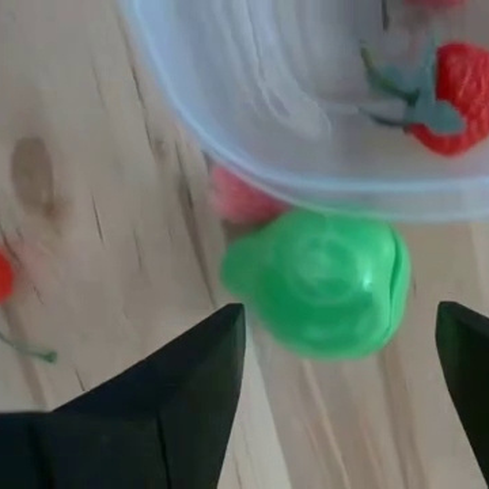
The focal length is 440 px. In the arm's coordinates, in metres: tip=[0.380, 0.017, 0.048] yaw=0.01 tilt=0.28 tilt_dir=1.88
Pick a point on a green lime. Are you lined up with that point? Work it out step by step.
Green lime: pixel (317, 277)
Spot straight below the gripper: (348, 314)
Gap right in the image ≈ -0.009 m
Gap up in the image ≈ 0.010 m
Image right, in the arm's axes = (cos(yaw), sin(yaw)) = (cos(0.01), sin(0.01)) = (1.000, 0.010)
Image up, in the arm's axes = (-sin(yaw), cos(yaw)) = (-0.010, 1.000)
Move = gap right × image right + gap up × image up = -0.009 × (1.000, 0.010) + 0.010 × (-0.010, 1.000) = (-0.009, 0.010) m
Target = tip + move = (0.380, 0.017) + (-0.009, 0.010) = (0.371, 0.027) m
Length of the move = √((-0.009)² + 0.010²) = 0.013 m
Lined up (within 0.02 m)? 0.013 < 0.02, so yes
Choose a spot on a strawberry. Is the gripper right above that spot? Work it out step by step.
Strawberry: pixel (459, 90)
Spot straight below the gripper: (348, 314)
Gap right in the image ≈ 0.030 m
Gap up in the image ≈ 0.060 m
Image right, in the arm's axes = (cos(yaw), sin(yaw)) = (cos(0.01), sin(0.01)) = (1.000, 0.010)
Image up, in the arm's axes = (-sin(yaw), cos(yaw)) = (-0.010, 1.000)
Move = gap right × image right + gap up × image up = 0.030 × (1.000, 0.010) + 0.060 × (-0.010, 1.000) = (0.029, 0.060) m
Target = tip + move = (0.380, 0.017) + (0.029, 0.060) = (0.409, 0.077) m
Length of the move = √(0.029² + 0.060²) = 0.067 m
Lined up (within 0.02 m)? 0.067 ≥ 0.02, so no
